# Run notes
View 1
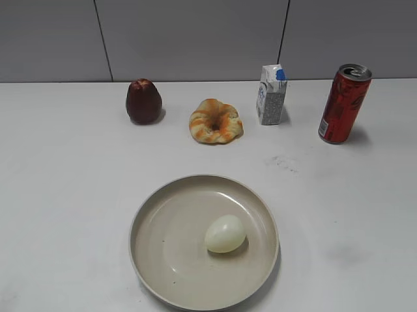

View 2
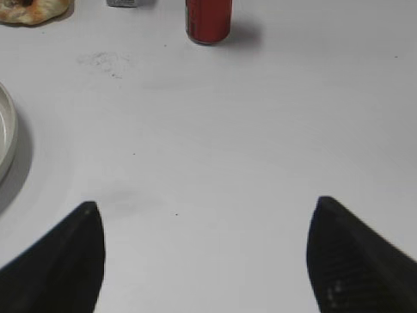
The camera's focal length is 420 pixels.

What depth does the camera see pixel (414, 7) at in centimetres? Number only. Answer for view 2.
53.8
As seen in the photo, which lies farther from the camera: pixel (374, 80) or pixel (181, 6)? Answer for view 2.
pixel (181, 6)
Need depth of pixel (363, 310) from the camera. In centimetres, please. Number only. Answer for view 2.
9.0
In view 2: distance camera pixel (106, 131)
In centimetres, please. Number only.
43.6
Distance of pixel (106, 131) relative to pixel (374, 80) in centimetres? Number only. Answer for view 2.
29.4
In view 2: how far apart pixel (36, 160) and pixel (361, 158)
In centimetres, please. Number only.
31.5
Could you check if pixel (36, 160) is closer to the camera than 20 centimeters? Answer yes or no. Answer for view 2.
no
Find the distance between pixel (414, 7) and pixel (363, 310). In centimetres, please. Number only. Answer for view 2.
55.1
